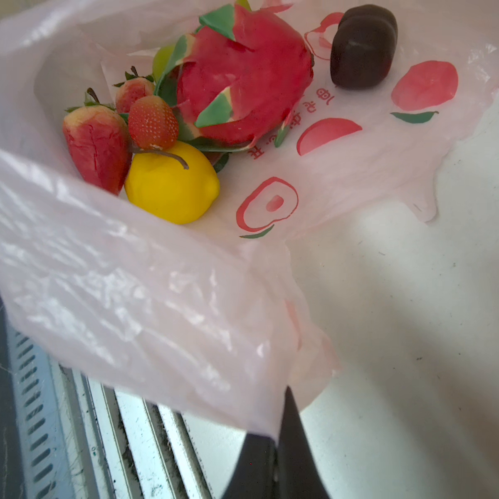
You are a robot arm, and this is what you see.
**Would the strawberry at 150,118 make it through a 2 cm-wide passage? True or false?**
false

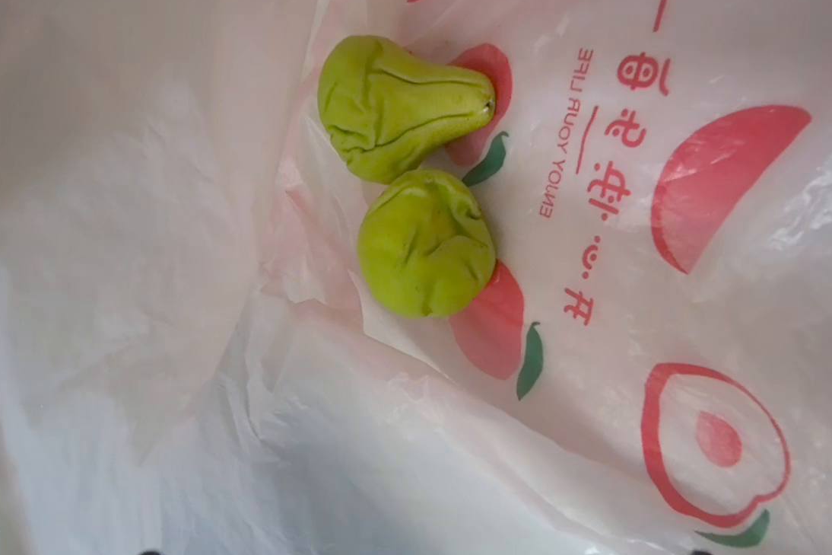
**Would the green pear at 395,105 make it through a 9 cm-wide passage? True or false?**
true

